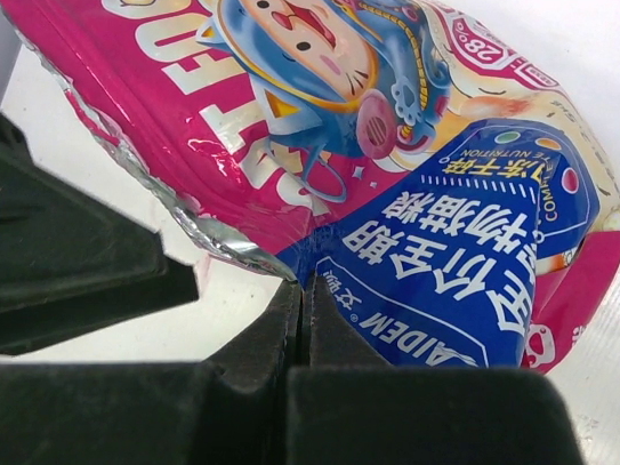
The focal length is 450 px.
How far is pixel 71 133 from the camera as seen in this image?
0.553 meters

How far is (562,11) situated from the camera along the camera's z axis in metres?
0.348

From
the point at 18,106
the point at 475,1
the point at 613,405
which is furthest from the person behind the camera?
the point at 18,106

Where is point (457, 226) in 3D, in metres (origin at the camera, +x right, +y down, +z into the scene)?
(0.058, -0.002, 0.174)

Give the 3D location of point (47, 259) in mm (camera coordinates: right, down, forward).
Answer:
(-69, 7, 119)

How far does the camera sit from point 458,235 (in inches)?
6.73

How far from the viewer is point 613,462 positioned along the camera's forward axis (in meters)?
0.323

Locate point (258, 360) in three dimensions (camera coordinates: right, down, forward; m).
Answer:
(-0.009, 0.023, 0.081)

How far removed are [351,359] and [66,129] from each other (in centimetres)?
58.5

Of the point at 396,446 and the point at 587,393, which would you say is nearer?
the point at 396,446

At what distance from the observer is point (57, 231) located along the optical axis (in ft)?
0.397

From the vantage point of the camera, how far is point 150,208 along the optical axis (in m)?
0.501

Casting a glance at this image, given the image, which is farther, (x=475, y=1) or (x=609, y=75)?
(x=475, y=1)

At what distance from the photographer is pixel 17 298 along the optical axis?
11.6 centimetres

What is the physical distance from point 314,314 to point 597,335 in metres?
0.317

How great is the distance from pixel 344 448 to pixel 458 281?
0.449ft

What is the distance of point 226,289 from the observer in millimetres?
458

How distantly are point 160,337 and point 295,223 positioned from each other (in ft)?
1.325

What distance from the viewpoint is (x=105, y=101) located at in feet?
0.408

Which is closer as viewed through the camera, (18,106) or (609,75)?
(609,75)

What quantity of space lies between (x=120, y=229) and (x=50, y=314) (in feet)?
0.192

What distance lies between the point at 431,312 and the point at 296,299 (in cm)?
5.2

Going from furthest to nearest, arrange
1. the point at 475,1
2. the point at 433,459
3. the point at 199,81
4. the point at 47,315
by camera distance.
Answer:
the point at 475,1 → the point at 47,315 → the point at 199,81 → the point at 433,459
